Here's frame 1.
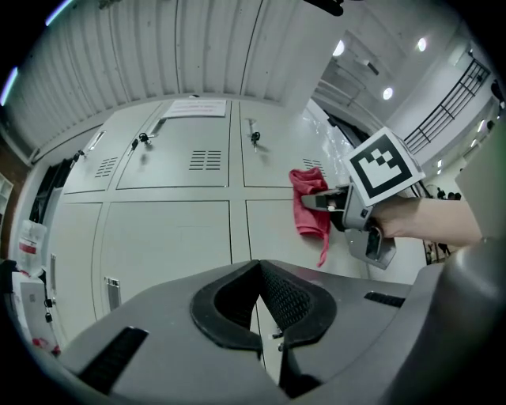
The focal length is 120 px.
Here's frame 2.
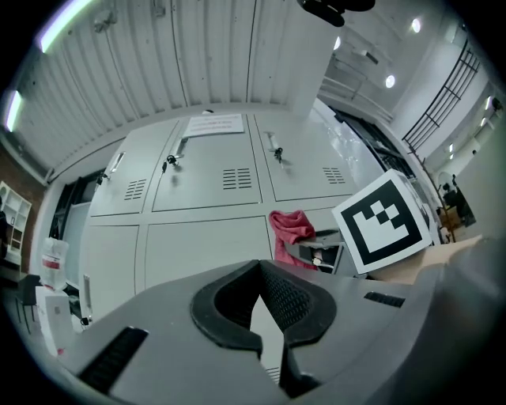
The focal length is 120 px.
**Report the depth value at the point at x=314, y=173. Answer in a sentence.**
The z-distance from the camera to the point at x=314, y=173 is 12.7 in.

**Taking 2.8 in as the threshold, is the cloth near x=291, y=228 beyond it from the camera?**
yes

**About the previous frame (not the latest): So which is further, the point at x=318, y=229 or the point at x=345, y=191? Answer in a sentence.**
Of the two, the point at x=318, y=229 and the point at x=345, y=191, the farther is the point at x=318, y=229.

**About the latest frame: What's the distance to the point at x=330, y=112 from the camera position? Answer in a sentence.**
Seen from the camera, the point at x=330, y=112 lies at a depth of 67.4 in.

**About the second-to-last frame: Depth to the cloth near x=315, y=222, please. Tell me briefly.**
The cloth near x=315, y=222 is at a depth of 8.1 in.

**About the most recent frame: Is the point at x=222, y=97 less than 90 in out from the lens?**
yes

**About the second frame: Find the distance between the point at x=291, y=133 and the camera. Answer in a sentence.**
Seen from the camera, the point at x=291, y=133 lies at a depth of 16.0 in.

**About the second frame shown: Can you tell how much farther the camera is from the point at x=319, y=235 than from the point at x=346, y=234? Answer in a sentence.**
How much farther the point at x=319, y=235 is than the point at x=346, y=234 from the camera: 3.8 in.

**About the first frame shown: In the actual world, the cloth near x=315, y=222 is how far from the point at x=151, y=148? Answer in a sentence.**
The actual distance between the cloth near x=315, y=222 and the point at x=151, y=148 is close to 16.2 in.

